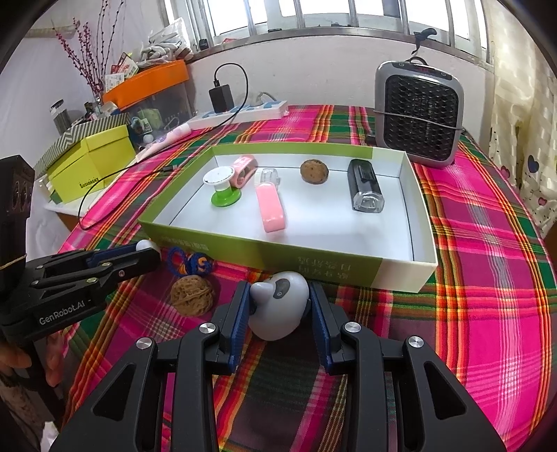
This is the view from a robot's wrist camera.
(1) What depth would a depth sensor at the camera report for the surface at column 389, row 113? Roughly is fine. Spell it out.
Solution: twenty centimetres
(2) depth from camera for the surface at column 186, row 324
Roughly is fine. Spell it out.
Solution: fourteen centimetres
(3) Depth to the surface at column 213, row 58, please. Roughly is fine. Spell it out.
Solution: forty-six centimetres
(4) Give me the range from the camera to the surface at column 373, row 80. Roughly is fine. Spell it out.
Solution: forty-one centimetres
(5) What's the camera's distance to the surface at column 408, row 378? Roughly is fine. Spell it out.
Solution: five centimetres
